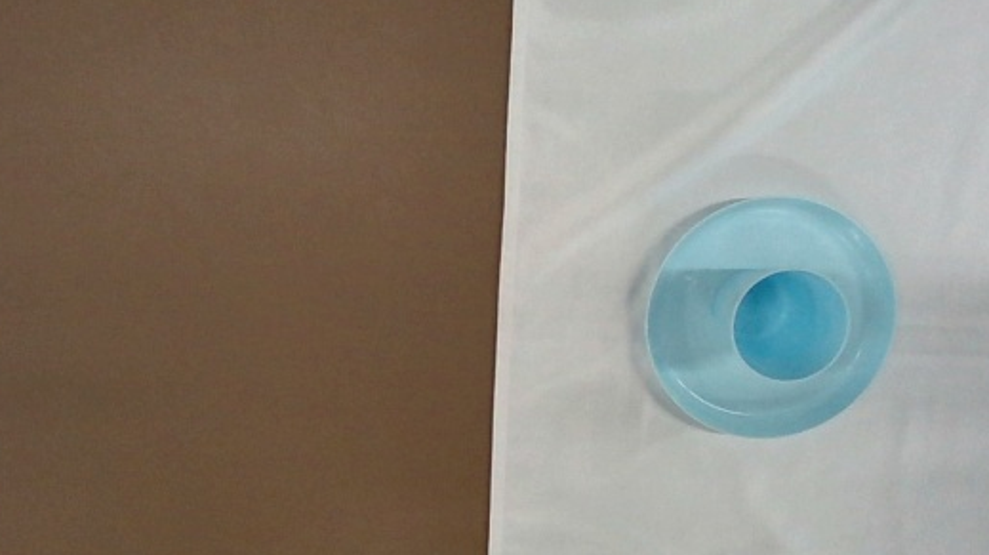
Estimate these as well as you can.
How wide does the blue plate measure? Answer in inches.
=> 7.3 inches
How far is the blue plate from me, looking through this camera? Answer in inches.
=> 21.4 inches
